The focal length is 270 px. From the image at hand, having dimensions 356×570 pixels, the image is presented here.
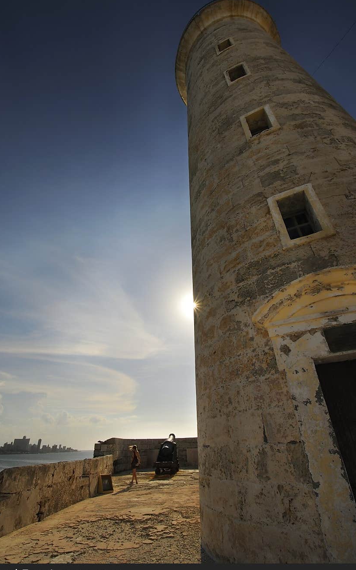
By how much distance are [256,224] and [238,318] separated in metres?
1.76

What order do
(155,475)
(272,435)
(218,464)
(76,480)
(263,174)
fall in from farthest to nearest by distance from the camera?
(155,475) → (76,480) → (263,174) → (218,464) → (272,435)

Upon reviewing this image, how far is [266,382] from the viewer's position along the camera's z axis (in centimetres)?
367

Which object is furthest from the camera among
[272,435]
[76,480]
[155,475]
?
[155,475]

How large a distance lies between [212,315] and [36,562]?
13.8ft

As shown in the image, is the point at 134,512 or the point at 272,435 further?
the point at 134,512

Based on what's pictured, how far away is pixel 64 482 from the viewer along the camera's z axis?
6.41 meters

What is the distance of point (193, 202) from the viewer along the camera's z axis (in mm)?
7474

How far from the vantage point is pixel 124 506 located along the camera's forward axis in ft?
20.0

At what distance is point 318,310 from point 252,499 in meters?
2.51

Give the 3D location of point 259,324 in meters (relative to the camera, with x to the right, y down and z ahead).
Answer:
(1.20, 0.59, 4.02)

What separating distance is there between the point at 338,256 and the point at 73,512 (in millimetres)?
7306

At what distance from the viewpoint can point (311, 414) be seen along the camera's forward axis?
10.5 feet

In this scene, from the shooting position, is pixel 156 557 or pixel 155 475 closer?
pixel 156 557

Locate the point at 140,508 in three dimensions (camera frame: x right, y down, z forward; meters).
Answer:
(-0.80, 4.84, 5.84)

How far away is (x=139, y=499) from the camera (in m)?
6.69

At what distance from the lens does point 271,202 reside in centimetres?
491

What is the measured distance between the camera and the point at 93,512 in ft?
18.9

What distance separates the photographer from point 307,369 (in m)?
3.44

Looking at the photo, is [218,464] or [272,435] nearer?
[272,435]

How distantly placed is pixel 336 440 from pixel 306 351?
3.30 feet

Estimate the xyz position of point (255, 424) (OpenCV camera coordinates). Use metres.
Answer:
(1.03, 1.84, 3.58)
